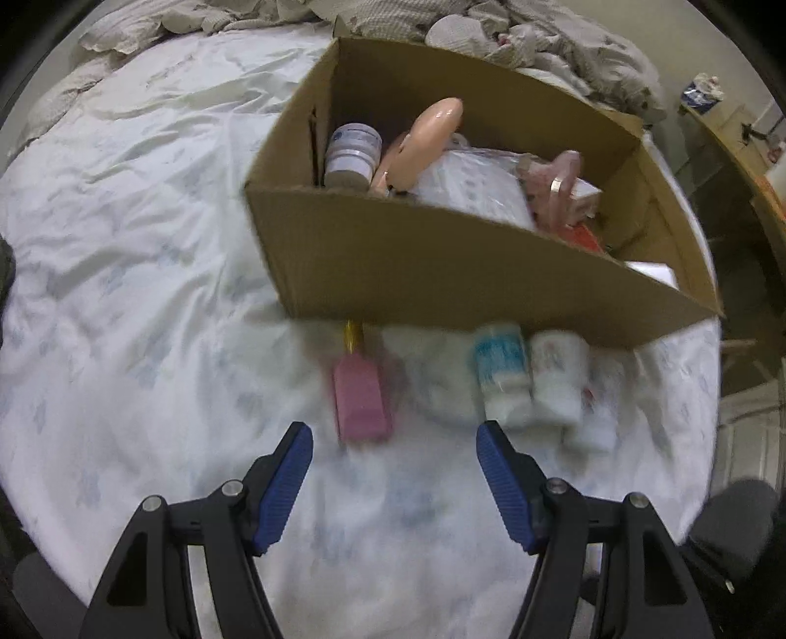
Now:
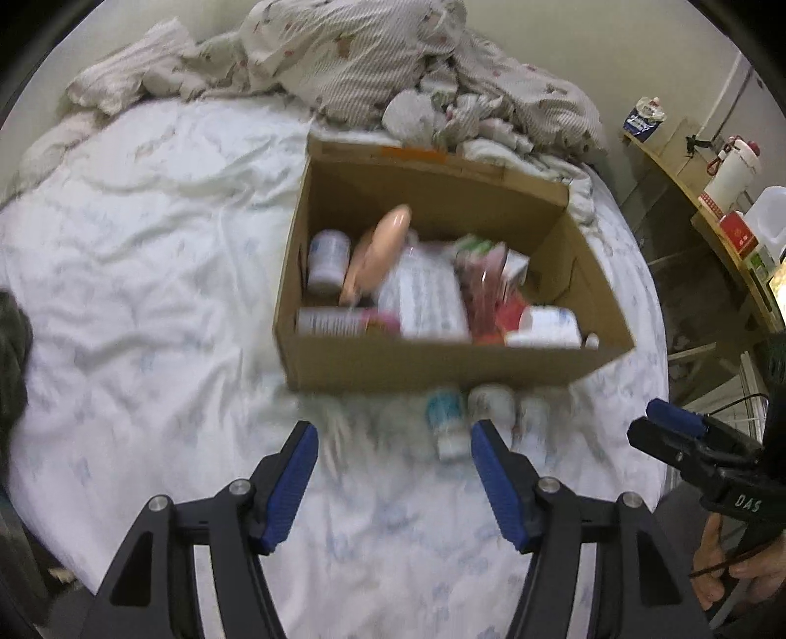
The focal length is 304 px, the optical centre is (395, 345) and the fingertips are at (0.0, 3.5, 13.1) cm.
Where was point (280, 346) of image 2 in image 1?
[256, 225]
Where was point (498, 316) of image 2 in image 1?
[569, 237]
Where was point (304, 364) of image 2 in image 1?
[297, 264]
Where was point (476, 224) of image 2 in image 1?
[537, 144]
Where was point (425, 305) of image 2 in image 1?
[480, 206]
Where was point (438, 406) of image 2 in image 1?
[491, 351]
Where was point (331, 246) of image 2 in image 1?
[357, 135]
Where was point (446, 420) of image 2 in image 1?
[501, 371]
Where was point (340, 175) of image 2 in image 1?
[374, 54]
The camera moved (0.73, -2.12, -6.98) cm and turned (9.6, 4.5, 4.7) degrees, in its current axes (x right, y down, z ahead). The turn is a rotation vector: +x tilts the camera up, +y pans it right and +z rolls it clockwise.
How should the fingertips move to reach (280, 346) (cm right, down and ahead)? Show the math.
In image 1: (256, 225)
Lens distortion: too large to triangulate
Depth: about 15.9 cm
Right of the camera: about -6.3 cm
Down from the camera: about 0.0 cm
From the fingertips = (right, down, depth) - fingertips = (-6.3, 0.0, 15.9) - (0.0, 3.5, 13.1) = (-6.3, -3.5, 2.8) cm
Would closing now pinch that exact spot? no
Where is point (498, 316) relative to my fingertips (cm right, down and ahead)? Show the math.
In image 1: (569, 237)
Lens distortion: too large to triangulate
Depth: about 28.2 cm
Right of the camera: about 10.0 cm
Down from the camera: about -2.8 cm
From the fingertips = (right, down, depth) - fingertips = (10.0, -2.8, 28.2) - (0.0, 3.5, 13.1) = (10.0, -6.3, 15.1) cm
Would closing now pinch that exact spot? no
